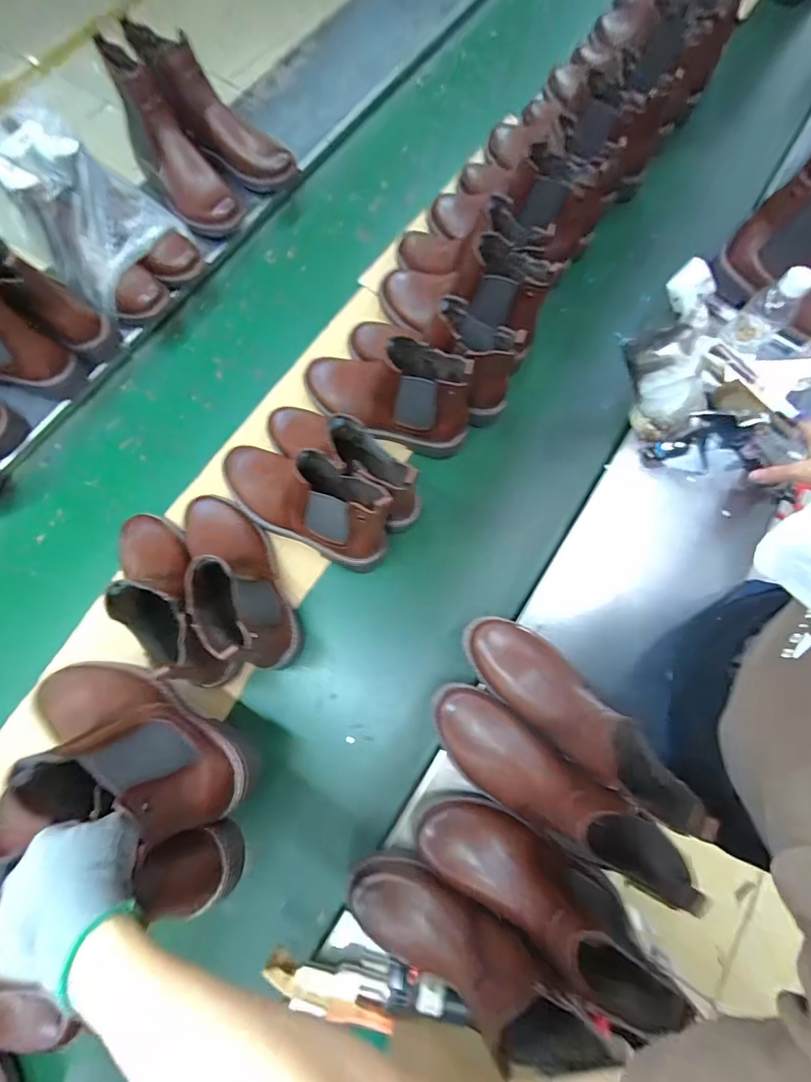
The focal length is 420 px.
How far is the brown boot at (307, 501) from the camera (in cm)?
56.5
